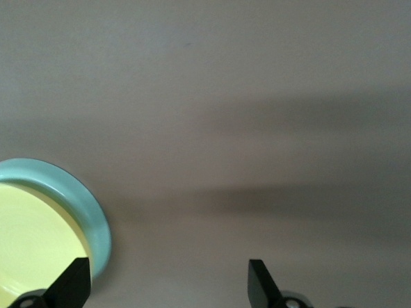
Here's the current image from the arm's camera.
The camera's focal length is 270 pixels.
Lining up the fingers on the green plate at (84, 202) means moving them 10 centimeters to the left and 1 centimeter up.
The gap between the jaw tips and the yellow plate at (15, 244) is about 25 centimeters.
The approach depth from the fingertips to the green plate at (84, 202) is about 13 centimeters.
